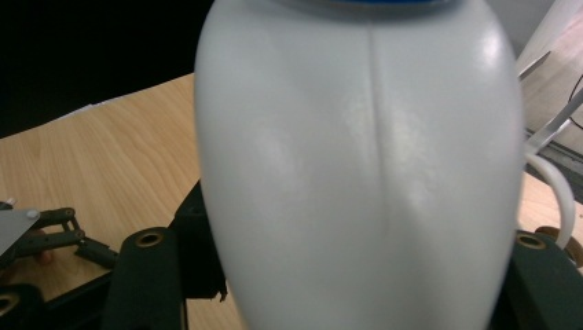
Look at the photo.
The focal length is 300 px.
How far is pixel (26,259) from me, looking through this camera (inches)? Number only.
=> 11.6
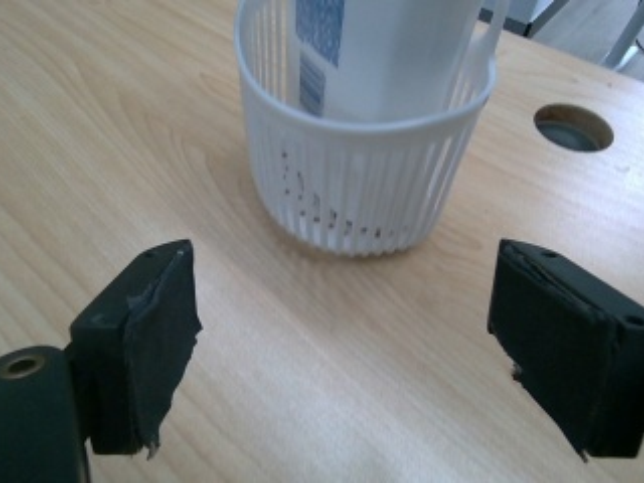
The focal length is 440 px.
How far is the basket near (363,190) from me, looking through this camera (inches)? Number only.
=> 6.8
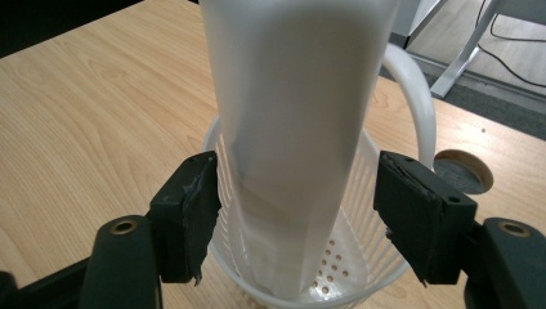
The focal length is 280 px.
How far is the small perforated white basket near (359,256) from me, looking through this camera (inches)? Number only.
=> 7.8
